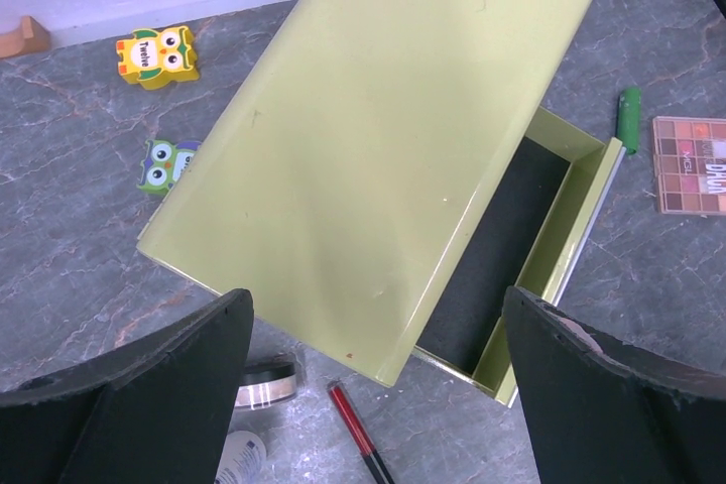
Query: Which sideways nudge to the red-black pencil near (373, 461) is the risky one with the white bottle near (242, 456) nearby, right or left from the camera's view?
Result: left
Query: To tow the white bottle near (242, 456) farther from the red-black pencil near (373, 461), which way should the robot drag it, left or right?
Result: left
